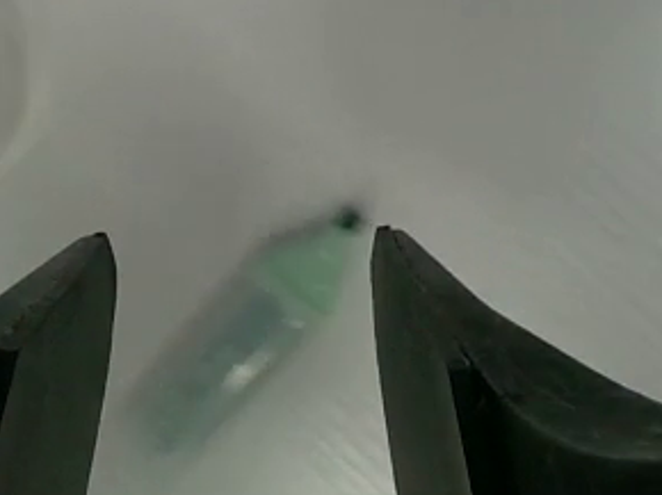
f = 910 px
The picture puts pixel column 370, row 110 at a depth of 22.8 cm.
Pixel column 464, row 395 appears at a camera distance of 8.6 cm.
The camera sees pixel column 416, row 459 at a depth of 11.0 cm.
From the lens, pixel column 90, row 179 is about 24.7 cm away.
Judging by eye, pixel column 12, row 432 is 9.3 cm from the camera.
